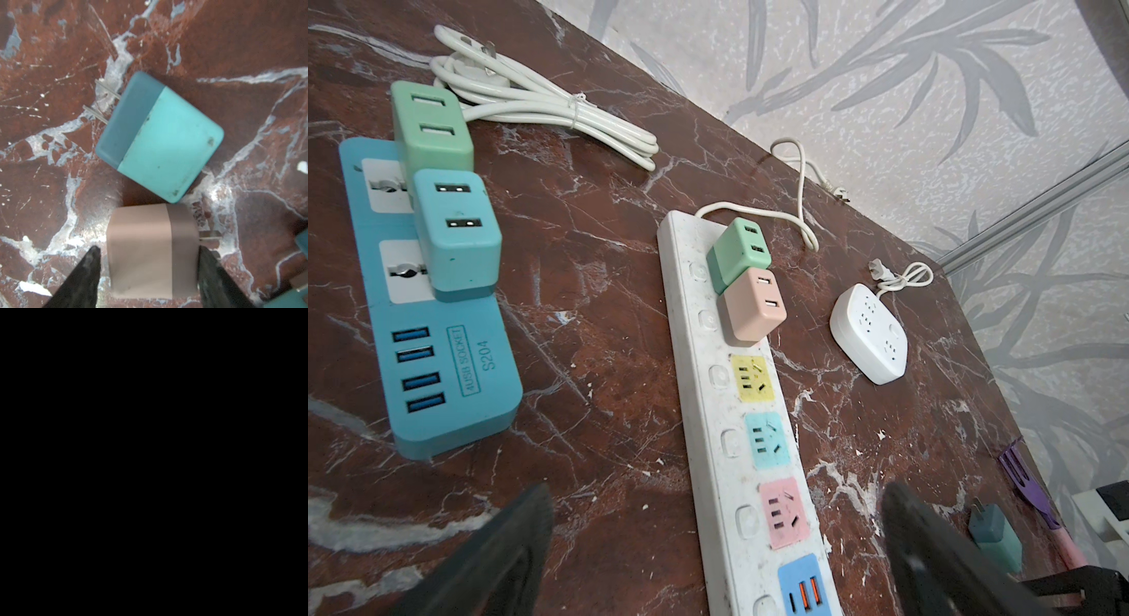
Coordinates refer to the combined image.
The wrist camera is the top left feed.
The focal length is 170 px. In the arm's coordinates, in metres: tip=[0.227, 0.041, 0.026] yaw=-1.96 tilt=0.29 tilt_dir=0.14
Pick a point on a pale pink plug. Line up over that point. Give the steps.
Pale pink plug: pixel (140, 234)
Going straight down, the gripper lands at: (143, 254)
Error right in the picture ~ -0.001 m
Error up in the picture ~ 0.016 m
Picture right, in the arm's axes = (cos(yaw), sin(yaw)) = (cos(-1.96), sin(-1.96)) = (-0.379, -0.925)
Picture up, in the arm's axes = (-sin(yaw), cos(yaw)) = (0.925, -0.379)
Move = error right * picture right + error up * picture up = -0.001 * (-0.379, -0.925) + 0.016 * (0.925, -0.379) = (0.015, -0.005) m
Target = tip + move = (0.227, 0.041) + (0.015, -0.005) = (0.242, 0.036) m
Distance to move = sqrt(0.015**2 + (-0.005)**2) = 0.016 m
Lined up to begin with (within 0.02 m)? 0.016 < 0.02, so yes
